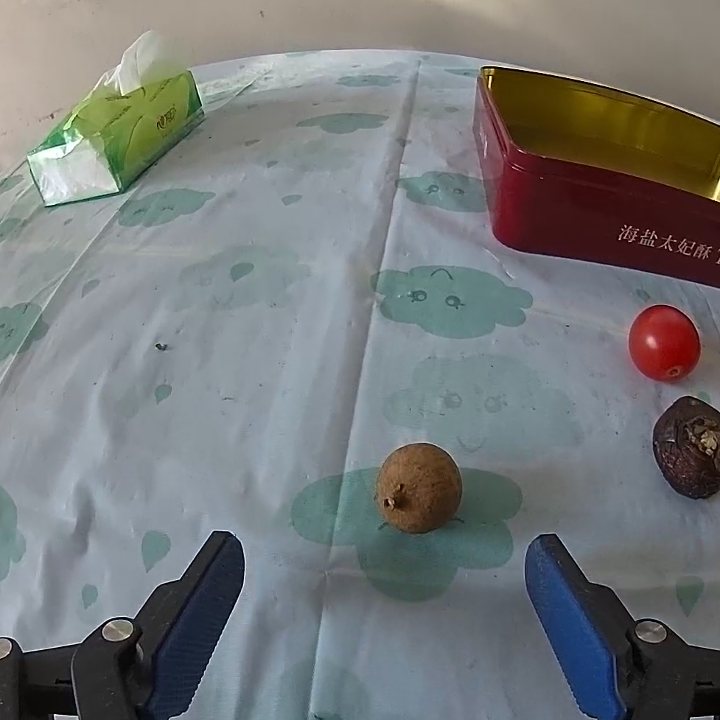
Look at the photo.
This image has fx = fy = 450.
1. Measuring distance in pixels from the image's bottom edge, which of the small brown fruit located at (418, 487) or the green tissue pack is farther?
the green tissue pack
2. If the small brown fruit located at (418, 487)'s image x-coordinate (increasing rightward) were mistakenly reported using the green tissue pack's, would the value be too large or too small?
too small
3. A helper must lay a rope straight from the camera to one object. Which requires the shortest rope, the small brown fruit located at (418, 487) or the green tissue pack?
the small brown fruit
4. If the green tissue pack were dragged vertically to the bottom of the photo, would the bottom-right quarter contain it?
no
